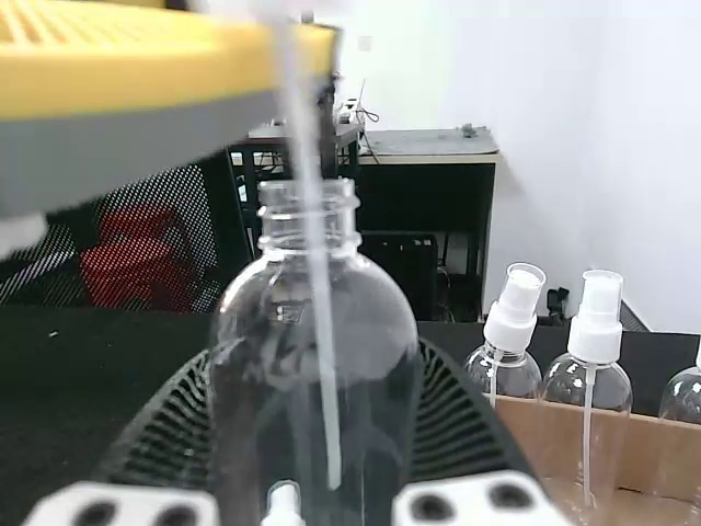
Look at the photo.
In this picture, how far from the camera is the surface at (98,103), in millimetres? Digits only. 76
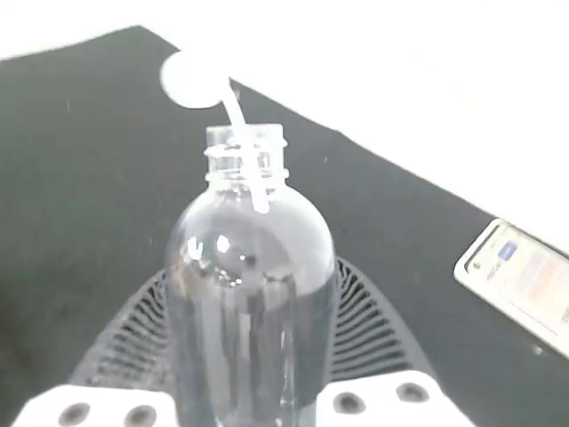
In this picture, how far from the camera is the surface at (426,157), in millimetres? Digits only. 380
